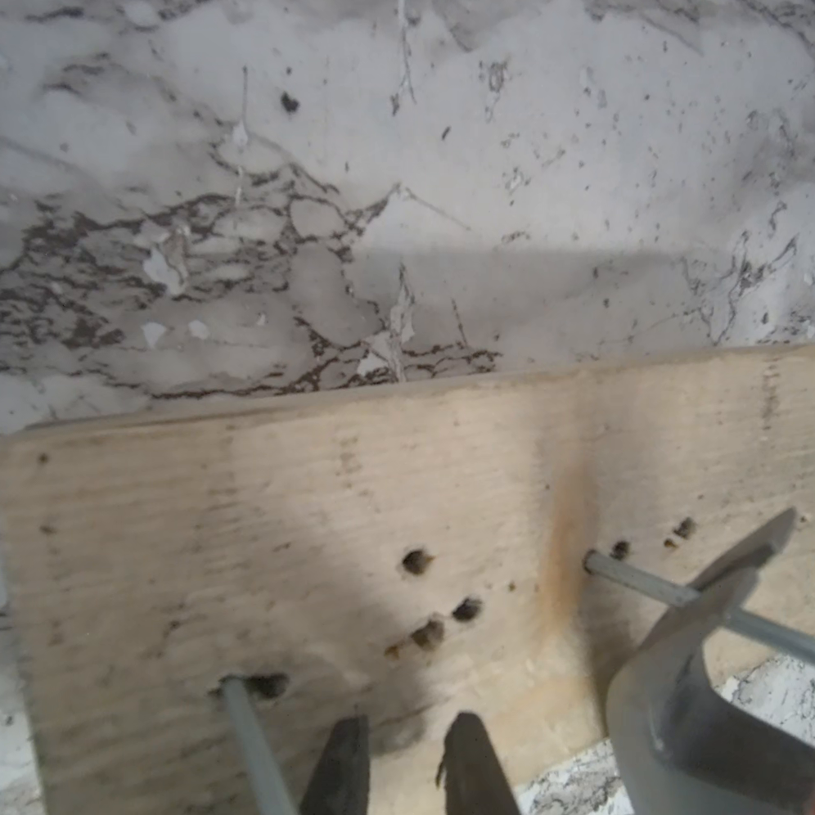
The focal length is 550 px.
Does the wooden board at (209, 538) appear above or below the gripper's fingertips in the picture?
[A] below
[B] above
[B] above
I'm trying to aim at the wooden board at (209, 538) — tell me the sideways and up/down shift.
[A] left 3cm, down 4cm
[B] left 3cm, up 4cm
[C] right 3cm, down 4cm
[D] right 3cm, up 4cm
[B] left 3cm, up 4cm
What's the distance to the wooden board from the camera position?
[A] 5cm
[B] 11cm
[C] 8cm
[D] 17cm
[C] 8cm
